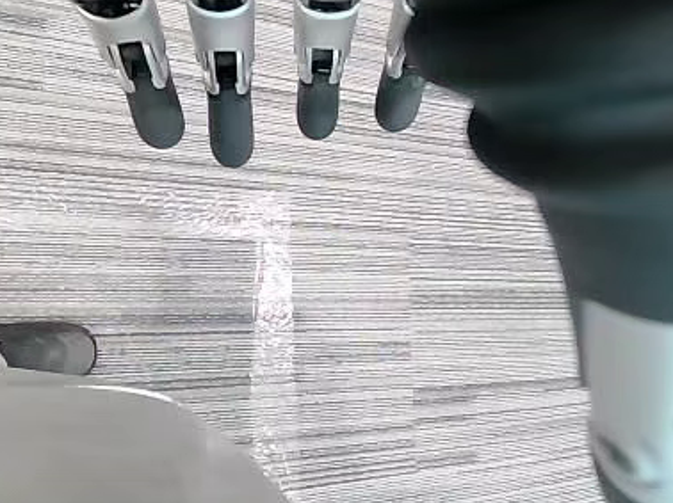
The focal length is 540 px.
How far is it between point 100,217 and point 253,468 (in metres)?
0.42

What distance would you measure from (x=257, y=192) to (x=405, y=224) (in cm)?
20.0

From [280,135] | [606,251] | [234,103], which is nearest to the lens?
[606,251]

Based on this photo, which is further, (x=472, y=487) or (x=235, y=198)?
(x=472, y=487)

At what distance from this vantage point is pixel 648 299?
0.06 meters

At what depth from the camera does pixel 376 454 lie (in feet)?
2.14

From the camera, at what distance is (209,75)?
15.6 centimetres

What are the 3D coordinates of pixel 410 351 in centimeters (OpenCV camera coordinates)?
(8.9, 12.1, 68.3)

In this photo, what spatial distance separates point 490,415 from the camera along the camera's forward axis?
737mm

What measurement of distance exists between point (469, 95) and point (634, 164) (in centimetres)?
1.8

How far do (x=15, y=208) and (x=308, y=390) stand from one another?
1.186ft

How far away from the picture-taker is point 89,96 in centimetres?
51.5

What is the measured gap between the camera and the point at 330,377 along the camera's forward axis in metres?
0.63

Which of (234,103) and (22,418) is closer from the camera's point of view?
(22,418)

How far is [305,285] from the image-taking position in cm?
61.9

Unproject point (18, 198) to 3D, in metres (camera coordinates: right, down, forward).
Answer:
(-0.304, -0.051, 0.484)

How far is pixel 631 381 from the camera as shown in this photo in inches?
2.66

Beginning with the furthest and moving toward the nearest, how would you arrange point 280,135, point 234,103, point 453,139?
point 453,139, point 280,135, point 234,103

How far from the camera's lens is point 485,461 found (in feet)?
2.39

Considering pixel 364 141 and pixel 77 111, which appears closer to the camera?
pixel 77 111

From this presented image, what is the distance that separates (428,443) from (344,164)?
356 millimetres

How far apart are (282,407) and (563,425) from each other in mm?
427

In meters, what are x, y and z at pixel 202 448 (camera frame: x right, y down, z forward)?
(-0.038, 0.055, 0.152)
